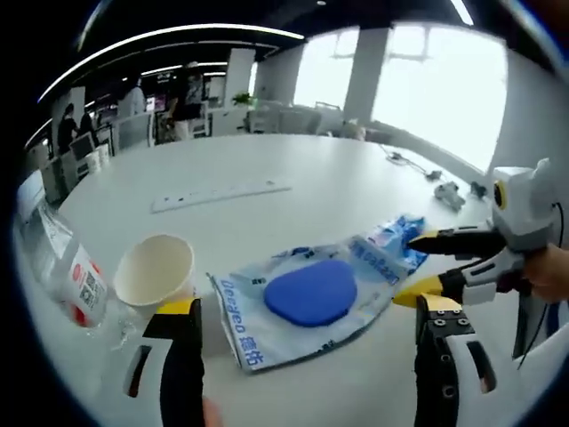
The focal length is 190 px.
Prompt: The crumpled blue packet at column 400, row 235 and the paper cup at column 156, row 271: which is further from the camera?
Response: crumpled blue packet

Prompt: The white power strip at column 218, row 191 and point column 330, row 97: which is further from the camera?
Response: point column 330, row 97

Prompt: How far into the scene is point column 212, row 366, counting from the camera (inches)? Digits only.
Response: 4.5

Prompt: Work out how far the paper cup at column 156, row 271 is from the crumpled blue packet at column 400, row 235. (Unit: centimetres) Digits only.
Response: 29.9

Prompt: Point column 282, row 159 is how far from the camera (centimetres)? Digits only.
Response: 56.6

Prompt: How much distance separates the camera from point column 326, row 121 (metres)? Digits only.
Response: 1.965

